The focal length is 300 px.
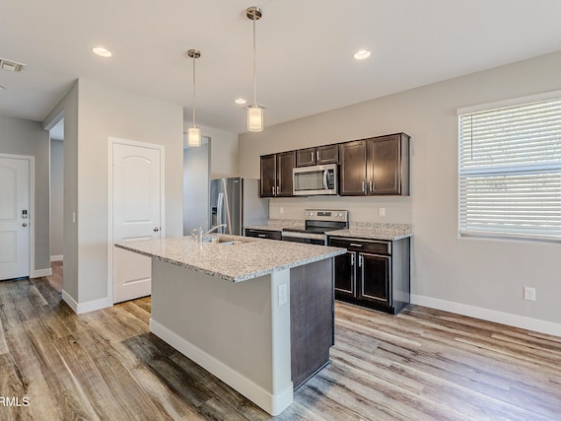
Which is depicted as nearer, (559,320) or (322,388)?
(322,388)

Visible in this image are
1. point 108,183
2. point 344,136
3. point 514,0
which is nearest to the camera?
point 514,0

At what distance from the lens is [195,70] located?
126 inches

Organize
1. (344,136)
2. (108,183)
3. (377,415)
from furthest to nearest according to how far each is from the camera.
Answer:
1. (344,136)
2. (108,183)
3. (377,415)

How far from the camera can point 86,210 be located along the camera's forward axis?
3.42 metres

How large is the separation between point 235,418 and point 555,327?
3.09m

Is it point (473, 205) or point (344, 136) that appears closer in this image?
point (473, 205)

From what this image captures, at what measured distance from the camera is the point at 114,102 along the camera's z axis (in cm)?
364

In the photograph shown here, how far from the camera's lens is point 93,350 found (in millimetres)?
2537

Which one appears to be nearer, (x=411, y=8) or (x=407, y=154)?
(x=411, y=8)

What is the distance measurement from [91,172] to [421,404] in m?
3.83

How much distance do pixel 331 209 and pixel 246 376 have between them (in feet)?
9.90

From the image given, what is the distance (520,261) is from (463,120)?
1.61 meters

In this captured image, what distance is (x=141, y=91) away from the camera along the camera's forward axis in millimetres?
3751

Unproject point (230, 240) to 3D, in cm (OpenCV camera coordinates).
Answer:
(-50, 29, 295)

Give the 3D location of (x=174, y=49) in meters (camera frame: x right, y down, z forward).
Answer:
(-0.99, -1.49, 2.77)

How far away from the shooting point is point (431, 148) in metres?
3.65

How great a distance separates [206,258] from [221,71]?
7.30 ft

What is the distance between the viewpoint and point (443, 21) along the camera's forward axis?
7.85 ft

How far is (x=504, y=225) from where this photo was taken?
10.6 ft

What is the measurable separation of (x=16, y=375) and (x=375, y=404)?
2.54 meters

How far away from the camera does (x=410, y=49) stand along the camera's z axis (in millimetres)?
2818

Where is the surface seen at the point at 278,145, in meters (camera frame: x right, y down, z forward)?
(-0.04, -1.15, 5.31)
